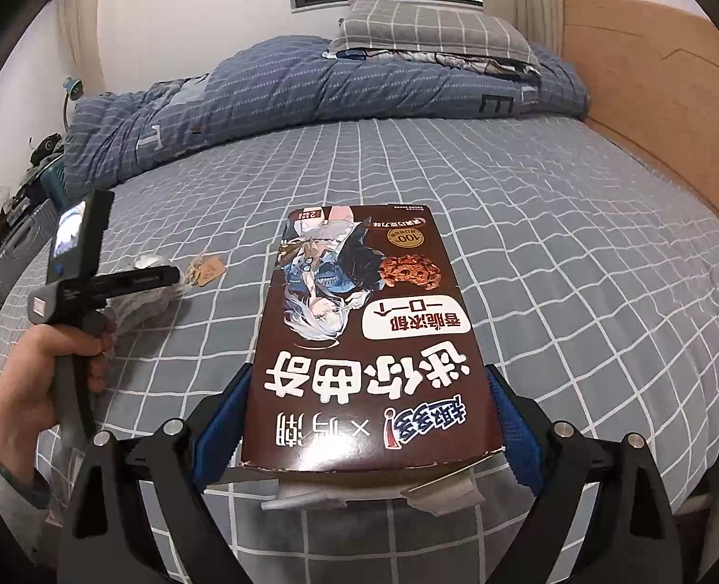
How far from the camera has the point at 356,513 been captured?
125 millimetres

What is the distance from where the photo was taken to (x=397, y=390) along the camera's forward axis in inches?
3.84

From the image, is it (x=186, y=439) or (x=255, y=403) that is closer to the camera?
(x=186, y=439)

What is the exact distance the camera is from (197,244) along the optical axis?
1.117 ft

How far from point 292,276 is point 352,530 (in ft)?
0.460

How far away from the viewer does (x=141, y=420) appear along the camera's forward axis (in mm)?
167

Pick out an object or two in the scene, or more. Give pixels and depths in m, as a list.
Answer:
- cookie box (364, 346): 0.110 m
- quilt (289, 88): 0.633 m

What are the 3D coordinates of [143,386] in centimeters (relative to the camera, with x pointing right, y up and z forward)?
(-19.1, -8.3, 19.2)

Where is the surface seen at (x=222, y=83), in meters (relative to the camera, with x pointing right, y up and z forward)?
(-0.410, 0.607, 0.617)

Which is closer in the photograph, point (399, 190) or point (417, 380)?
point (417, 380)

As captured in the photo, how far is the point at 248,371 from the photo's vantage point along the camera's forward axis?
106 millimetres

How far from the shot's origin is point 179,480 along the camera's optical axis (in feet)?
0.160

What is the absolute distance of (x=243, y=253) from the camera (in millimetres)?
302

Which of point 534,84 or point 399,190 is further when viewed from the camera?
point 534,84

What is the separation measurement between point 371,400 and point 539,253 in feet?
0.818

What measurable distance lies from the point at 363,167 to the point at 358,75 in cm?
41.4

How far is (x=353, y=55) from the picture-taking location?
647 mm

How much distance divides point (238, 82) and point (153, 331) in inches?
29.62
